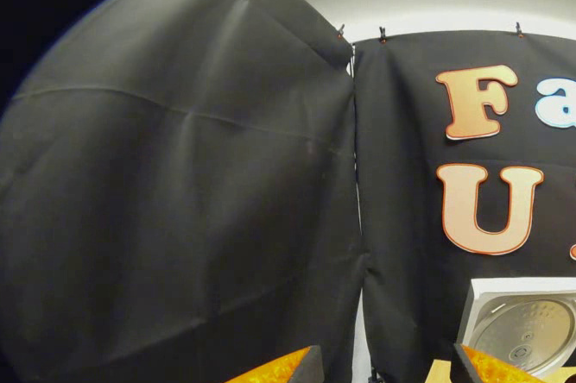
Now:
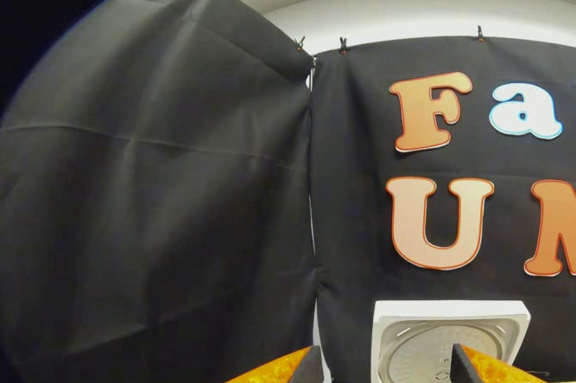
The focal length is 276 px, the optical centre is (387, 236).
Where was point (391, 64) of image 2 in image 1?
[435, 54]
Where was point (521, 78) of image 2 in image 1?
[561, 73]
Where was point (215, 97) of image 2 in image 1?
[270, 77]
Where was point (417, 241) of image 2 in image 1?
[468, 227]
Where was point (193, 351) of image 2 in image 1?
[248, 344]
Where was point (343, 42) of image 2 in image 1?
[382, 32]
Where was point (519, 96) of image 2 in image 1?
[561, 90]
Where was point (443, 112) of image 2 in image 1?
[491, 103]
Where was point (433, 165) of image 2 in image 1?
[484, 153]
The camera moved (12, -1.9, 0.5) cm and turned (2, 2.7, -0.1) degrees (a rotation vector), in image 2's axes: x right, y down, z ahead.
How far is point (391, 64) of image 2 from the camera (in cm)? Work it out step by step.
In image 1: (435, 54)
Lens distortion: too large to triangulate
Depth: about 78.3 cm
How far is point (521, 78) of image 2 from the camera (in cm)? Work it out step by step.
In image 1: (561, 73)
Lens distortion: too large to triangulate
Depth: about 64.7 cm
